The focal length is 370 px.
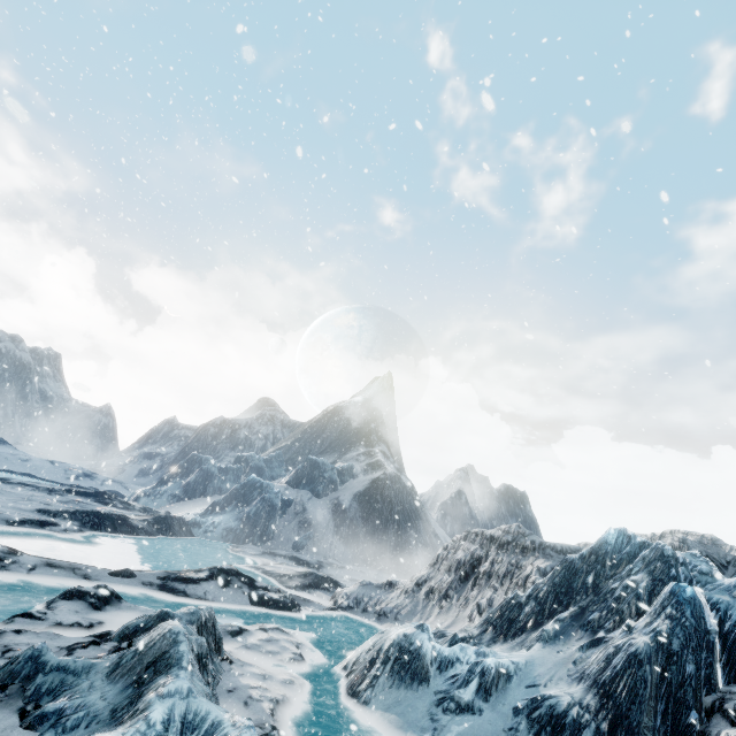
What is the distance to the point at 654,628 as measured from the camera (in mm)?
8484

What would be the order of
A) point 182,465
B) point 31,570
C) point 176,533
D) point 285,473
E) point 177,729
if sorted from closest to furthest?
1. point 177,729
2. point 31,570
3. point 176,533
4. point 182,465
5. point 285,473

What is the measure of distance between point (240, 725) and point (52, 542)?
17.0 m

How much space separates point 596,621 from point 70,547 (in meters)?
20.2

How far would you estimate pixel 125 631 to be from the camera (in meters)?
6.63

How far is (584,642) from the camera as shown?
939 centimetres

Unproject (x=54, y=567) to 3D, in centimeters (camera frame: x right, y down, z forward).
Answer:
(-961, 612, 1129)

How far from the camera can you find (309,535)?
34.9m

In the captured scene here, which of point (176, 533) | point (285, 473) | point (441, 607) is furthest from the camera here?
point (285, 473)

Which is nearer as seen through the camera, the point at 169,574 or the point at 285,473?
the point at 169,574

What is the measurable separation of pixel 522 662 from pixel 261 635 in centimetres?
668

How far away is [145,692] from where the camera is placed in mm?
4926

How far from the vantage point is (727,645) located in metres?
8.19

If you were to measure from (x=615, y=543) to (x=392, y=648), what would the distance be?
8.45 meters

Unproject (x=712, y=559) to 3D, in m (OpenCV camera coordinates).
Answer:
(11.36, 6.32, 12.14)

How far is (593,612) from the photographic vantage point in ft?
33.7

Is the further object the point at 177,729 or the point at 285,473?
the point at 285,473

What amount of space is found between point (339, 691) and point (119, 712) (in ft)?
17.2

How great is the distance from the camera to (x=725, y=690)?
7.31 meters

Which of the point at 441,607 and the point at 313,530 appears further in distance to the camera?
the point at 313,530

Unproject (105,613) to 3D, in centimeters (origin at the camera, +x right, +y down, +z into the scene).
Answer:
(-646, 604, 905)

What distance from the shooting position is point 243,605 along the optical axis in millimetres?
12914

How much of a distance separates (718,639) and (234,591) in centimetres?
1378
